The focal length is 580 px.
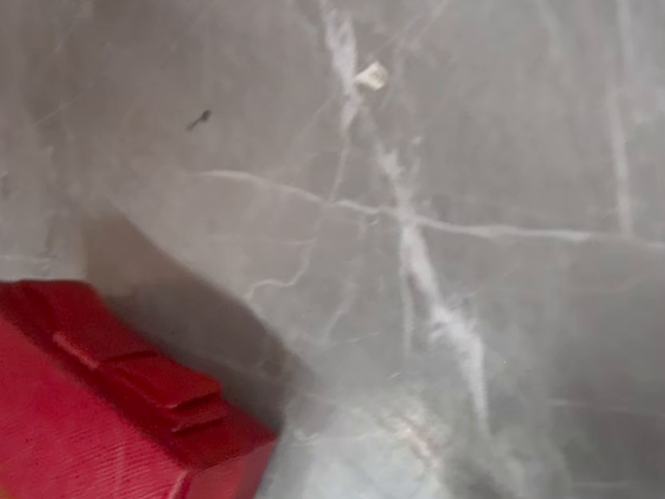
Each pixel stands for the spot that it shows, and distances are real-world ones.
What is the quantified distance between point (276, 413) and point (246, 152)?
0.218 ft

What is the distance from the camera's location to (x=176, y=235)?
182mm

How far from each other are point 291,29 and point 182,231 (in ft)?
0.200

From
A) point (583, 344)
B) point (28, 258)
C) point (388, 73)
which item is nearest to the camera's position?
point (583, 344)

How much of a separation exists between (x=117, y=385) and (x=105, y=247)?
6.1cm

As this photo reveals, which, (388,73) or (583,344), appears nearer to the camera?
(583,344)

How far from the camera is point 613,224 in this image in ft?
0.375

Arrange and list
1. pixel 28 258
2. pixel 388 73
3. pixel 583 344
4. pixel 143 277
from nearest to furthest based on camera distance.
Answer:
pixel 583 344, pixel 388 73, pixel 143 277, pixel 28 258

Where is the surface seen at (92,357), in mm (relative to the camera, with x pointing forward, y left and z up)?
(151, 55, -25)

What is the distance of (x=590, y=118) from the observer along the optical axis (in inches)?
4.66

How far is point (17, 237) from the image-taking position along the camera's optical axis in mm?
221

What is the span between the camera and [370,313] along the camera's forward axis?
14.6 cm

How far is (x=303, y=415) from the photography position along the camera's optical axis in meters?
0.155

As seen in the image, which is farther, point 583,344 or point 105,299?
point 105,299

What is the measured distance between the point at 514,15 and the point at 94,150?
0.134 metres

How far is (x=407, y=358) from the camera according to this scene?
0.139 meters

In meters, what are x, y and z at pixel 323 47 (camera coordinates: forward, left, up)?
(0.156, 0.000, 0.047)

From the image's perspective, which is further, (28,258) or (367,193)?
(28,258)

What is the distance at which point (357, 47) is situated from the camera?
15.1cm

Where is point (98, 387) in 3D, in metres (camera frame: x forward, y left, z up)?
(0.147, 0.053, -0.031)

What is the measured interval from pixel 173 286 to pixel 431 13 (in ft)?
0.333

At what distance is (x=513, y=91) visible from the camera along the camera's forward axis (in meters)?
0.128

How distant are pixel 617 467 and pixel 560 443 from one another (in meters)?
0.013
